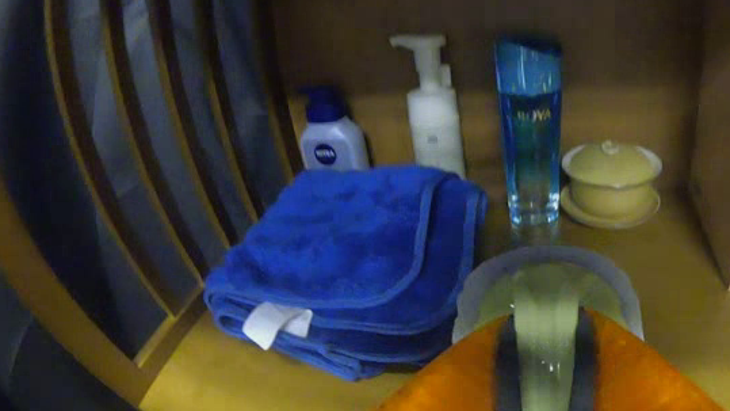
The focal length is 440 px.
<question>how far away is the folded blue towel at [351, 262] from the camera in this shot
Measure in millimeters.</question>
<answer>281 millimeters</answer>
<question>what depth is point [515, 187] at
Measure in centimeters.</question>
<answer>38.2 centimeters</answer>
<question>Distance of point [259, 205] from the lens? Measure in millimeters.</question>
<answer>450 millimeters</answer>
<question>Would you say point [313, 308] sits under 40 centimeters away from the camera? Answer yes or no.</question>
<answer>Yes</answer>
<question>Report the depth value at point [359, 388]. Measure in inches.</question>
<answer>10.6 inches</answer>
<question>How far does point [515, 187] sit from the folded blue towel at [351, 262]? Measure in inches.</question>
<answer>7.3 inches</answer>
